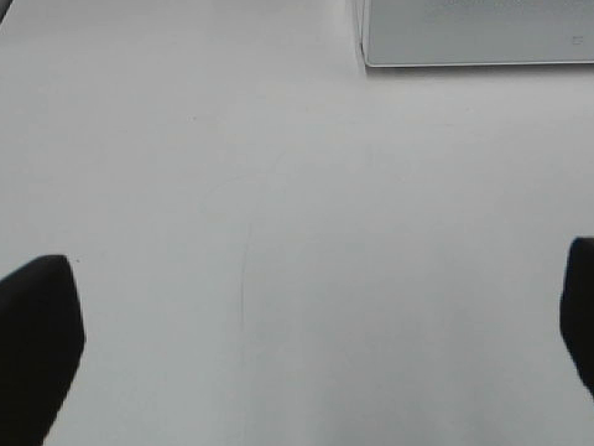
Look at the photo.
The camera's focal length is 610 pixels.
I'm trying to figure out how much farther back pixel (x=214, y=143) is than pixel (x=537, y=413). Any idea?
13.2 centimetres
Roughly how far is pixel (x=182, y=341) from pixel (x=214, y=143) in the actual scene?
16.7 centimetres
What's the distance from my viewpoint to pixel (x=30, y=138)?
49.8 centimetres
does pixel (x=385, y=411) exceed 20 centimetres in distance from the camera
yes
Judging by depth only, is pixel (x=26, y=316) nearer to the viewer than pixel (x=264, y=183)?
yes
